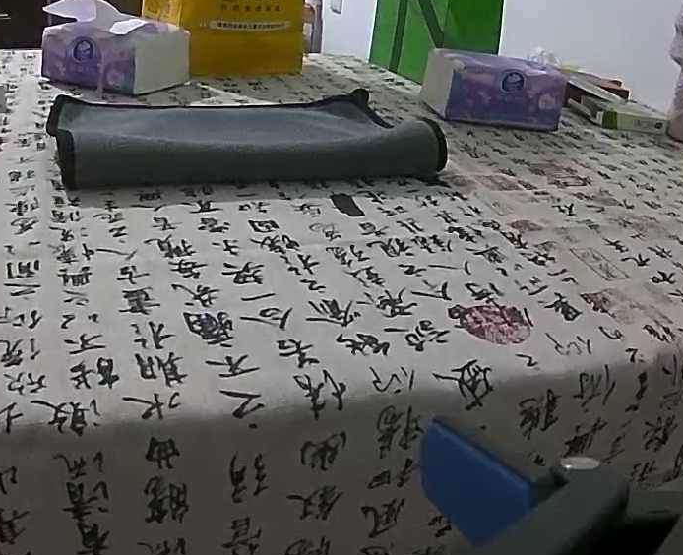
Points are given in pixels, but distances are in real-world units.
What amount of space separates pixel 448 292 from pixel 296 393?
0.132 meters

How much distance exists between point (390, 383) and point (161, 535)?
11.4cm

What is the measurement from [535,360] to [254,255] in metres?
0.163

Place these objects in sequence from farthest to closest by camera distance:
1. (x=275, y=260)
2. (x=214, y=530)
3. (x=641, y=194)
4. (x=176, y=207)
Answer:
(x=641, y=194) > (x=176, y=207) > (x=275, y=260) > (x=214, y=530)

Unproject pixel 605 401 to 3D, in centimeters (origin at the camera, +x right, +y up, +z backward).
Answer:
(13.4, -6.2, -34.9)

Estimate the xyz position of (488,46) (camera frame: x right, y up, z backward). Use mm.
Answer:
(196, 288, -897)

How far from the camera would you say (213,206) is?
0.462 meters

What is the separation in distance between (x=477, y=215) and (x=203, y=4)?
43.5 centimetres

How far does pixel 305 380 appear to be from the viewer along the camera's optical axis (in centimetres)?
30.1

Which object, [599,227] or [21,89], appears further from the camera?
[21,89]

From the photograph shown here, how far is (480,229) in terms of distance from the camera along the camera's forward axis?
482 mm

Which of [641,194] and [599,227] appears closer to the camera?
[599,227]

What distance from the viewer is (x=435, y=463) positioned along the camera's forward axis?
0.138 meters

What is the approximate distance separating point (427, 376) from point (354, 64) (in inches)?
29.51

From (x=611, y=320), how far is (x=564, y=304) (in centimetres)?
2.9

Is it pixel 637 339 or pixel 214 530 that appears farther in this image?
pixel 637 339

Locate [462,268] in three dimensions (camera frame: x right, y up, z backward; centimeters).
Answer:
(7.0, 0.5, -42.5)

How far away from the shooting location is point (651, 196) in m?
0.612

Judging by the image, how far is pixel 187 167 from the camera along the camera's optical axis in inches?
18.90

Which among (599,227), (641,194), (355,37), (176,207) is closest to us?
(176,207)

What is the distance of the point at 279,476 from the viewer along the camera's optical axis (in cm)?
29.2

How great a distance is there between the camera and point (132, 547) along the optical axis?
0.281 metres

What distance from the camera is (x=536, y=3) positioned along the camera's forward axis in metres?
1.301
